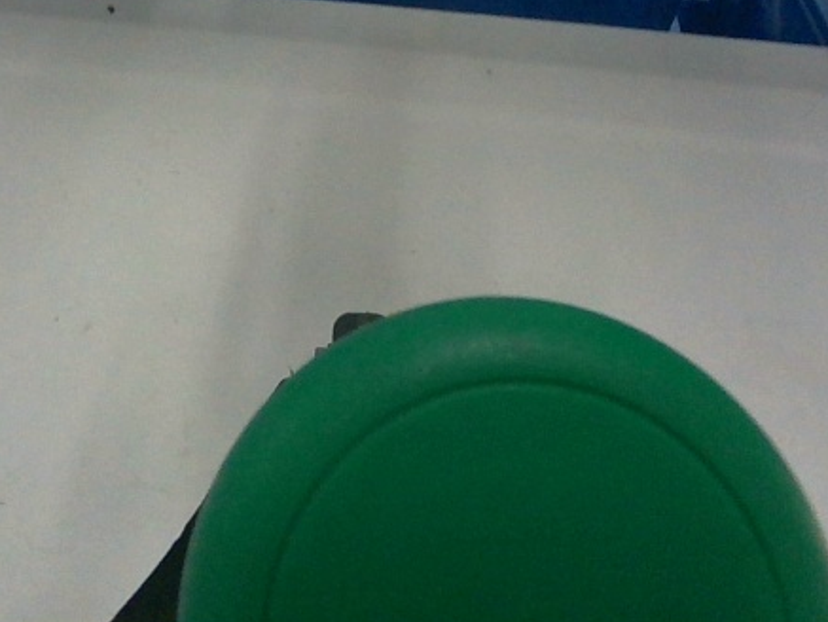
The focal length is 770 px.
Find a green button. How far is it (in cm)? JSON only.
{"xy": [512, 507], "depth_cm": 6.4}
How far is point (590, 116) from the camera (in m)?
0.38
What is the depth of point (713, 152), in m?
0.36
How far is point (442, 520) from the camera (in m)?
0.07
